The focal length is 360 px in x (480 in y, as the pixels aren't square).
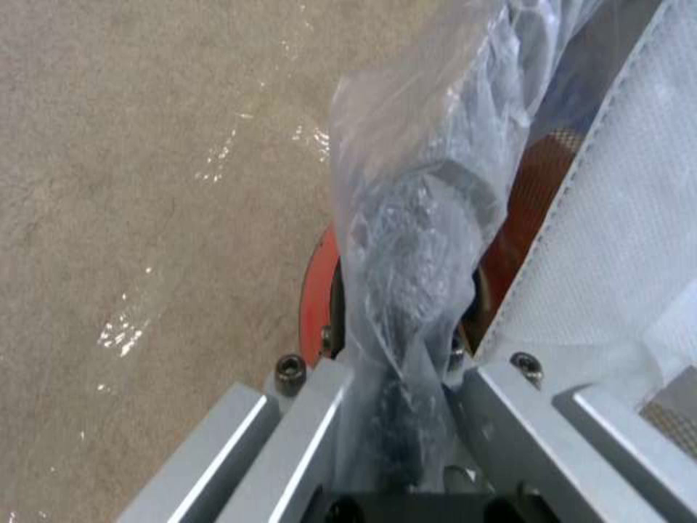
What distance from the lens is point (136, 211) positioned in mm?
399

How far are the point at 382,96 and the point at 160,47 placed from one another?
0.47 m

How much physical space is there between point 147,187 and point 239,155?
11.0 centimetres

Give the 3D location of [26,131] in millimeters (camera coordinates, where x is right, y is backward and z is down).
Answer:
(-356, -391, -108)

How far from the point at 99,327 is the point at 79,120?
18.9cm

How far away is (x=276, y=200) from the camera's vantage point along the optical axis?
0.45 meters

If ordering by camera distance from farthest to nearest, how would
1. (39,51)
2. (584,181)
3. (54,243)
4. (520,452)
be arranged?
(39,51) → (54,243) → (584,181) → (520,452)

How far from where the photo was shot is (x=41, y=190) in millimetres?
378

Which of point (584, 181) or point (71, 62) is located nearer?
point (584, 181)

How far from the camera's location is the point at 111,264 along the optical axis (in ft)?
1.24

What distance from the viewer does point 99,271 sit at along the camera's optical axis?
372mm

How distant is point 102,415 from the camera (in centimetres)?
33.9

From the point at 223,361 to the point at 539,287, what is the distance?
332mm

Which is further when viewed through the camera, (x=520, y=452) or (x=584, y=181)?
(x=584, y=181)

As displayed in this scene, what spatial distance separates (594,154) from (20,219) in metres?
0.49

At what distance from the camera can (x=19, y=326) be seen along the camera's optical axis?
0.34 meters

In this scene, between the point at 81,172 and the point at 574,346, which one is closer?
the point at 574,346

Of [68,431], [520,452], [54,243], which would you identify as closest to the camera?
[520,452]

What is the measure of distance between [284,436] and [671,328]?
5.73 inches

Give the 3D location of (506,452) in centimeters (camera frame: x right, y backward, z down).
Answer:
(3.6, -8.1, 3.3)

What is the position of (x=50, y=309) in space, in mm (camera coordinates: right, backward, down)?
(-297, -351, 36)

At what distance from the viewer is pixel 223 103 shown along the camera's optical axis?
18.32 inches

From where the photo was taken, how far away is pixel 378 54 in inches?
22.13
